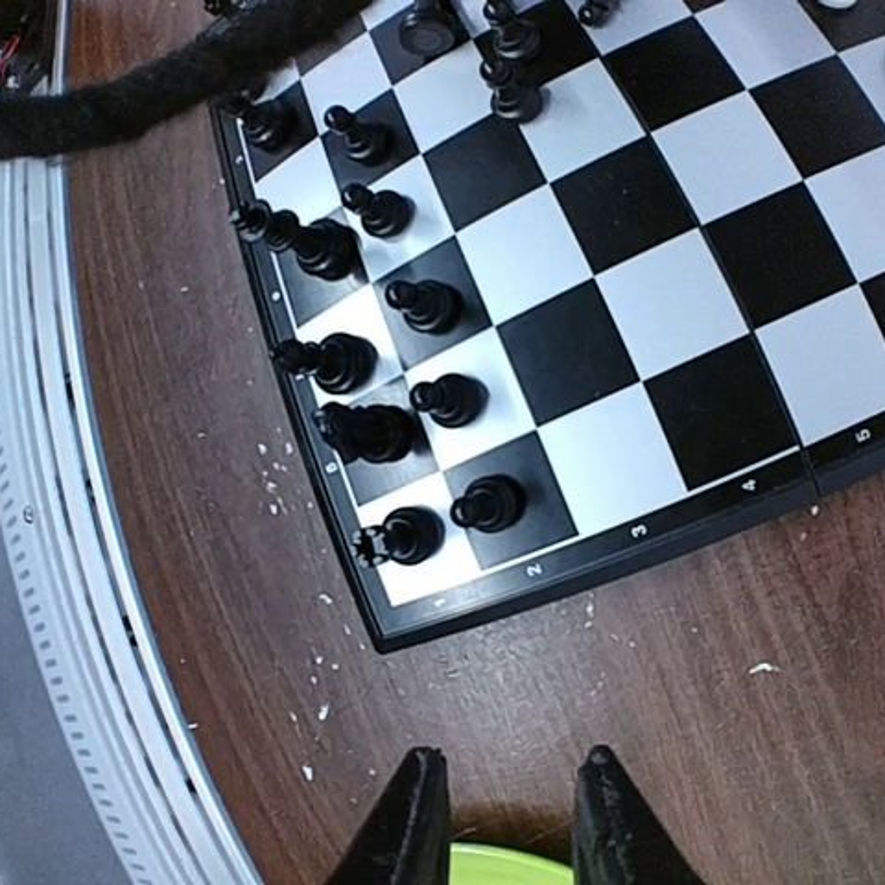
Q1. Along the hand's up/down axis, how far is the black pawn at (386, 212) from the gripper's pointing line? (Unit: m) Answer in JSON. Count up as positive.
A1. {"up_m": 0.077}

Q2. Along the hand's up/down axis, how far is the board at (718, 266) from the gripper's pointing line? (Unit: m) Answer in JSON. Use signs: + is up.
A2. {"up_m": 0.066}

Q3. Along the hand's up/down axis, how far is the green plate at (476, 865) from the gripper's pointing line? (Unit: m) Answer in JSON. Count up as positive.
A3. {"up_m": -0.128}

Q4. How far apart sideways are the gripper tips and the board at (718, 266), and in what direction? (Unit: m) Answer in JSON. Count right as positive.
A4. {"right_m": 0.055}

